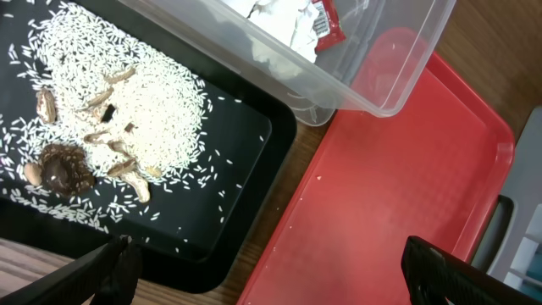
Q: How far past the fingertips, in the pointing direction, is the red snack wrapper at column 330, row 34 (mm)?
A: Around 244 millimetres
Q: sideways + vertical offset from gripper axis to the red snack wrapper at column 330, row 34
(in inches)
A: Right 2.4 inches / up 2.3 inches
